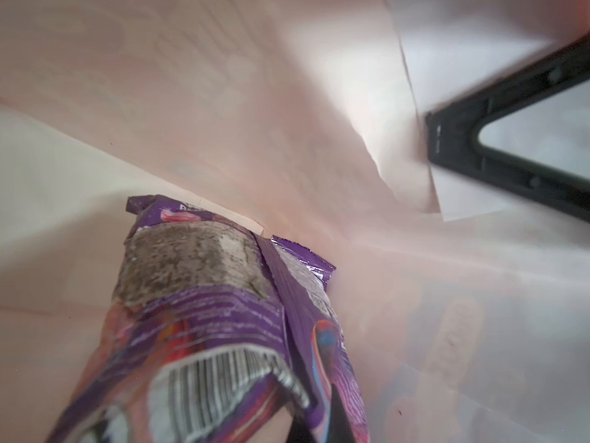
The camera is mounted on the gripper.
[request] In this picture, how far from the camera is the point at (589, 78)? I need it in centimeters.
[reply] 6.7 centimeters
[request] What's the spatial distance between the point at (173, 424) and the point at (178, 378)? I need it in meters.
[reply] 0.008 meters
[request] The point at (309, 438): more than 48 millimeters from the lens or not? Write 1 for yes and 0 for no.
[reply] 1
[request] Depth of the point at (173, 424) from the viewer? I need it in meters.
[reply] 0.057 meters
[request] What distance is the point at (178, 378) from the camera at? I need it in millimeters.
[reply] 62 millimeters
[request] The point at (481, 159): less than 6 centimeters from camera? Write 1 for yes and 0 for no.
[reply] 0
